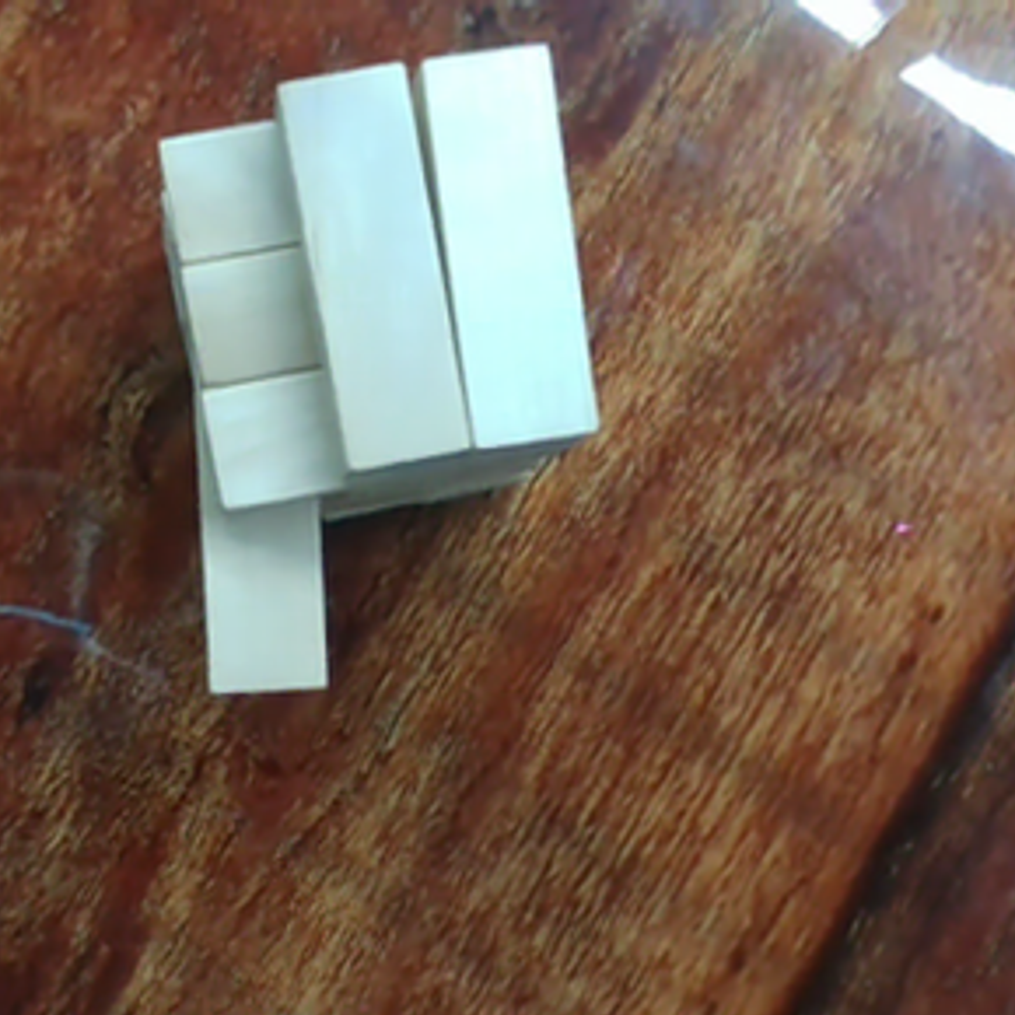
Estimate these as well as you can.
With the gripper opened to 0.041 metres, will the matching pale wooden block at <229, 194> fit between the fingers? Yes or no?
yes
